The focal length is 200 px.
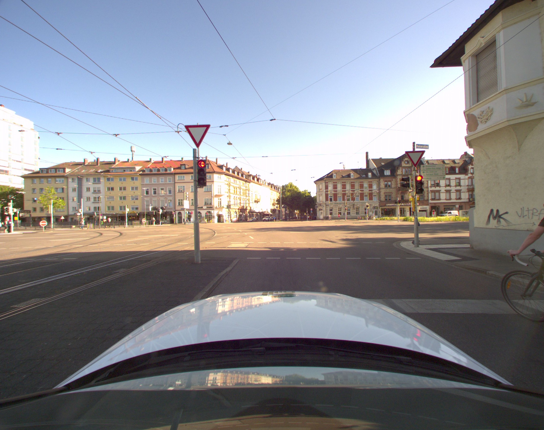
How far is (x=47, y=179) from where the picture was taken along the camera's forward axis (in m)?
58.9

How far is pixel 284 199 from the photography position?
68.5m

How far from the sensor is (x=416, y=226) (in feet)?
67.7

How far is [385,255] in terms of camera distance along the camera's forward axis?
7415 millimetres

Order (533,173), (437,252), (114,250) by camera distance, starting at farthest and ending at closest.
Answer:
(114,250), (437,252), (533,173)

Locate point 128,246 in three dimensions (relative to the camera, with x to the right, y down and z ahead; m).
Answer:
(-7.36, 1.62, 10.19)

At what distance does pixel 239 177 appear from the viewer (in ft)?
222

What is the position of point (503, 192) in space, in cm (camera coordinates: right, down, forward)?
(737, -69, 659)

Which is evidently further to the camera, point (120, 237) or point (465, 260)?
point (120, 237)

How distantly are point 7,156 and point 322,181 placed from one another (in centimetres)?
11295

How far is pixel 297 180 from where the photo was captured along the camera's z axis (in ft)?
78.2

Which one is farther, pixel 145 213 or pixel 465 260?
pixel 145 213

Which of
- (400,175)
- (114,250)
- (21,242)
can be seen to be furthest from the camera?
(400,175)

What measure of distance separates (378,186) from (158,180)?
6256cm

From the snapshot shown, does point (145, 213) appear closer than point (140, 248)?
No

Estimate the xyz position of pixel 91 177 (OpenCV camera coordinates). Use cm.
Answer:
(-5303, -1027, 5866)

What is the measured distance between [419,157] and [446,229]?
11.4 meters

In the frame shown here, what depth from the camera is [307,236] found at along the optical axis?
13541 millimetres

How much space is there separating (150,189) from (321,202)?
49260 mm

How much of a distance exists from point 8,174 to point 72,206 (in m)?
43.9

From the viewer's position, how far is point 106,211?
58.6m

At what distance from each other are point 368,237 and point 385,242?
215 centimetres

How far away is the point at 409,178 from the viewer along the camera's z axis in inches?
353
